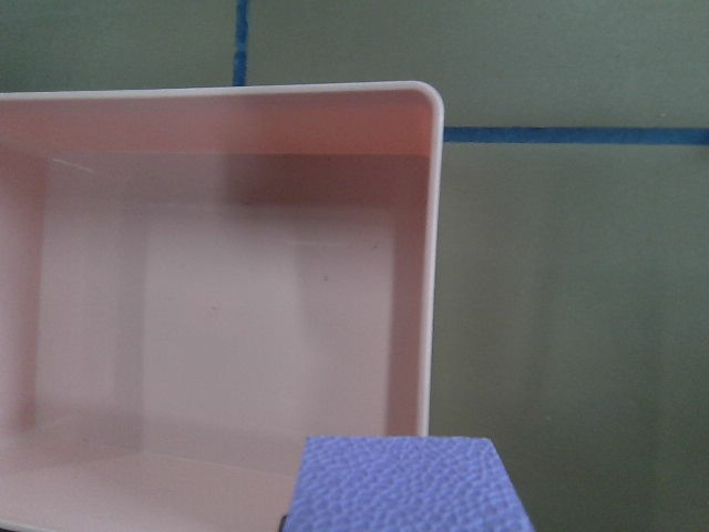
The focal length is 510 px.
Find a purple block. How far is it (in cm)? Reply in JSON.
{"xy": [360, 484], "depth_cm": 11.3}
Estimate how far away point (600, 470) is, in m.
0.31
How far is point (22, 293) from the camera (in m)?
0.39
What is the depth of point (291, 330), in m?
0.35
